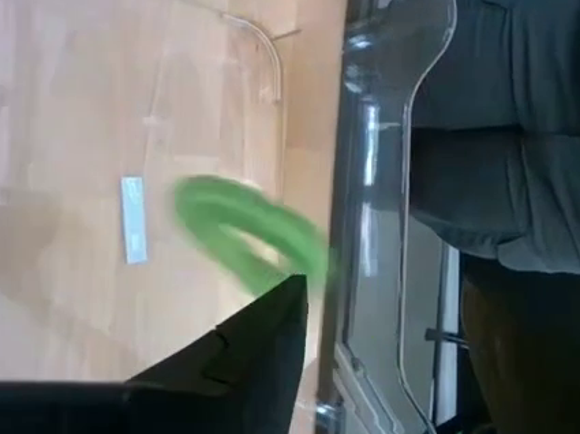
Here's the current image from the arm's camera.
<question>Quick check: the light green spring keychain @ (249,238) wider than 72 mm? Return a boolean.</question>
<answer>False</answer>
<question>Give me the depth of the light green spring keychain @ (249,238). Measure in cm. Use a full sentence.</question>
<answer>Relative to the camera, the light green spring keychain @ (249,238) sits at a depth of 25 cm.</answer>
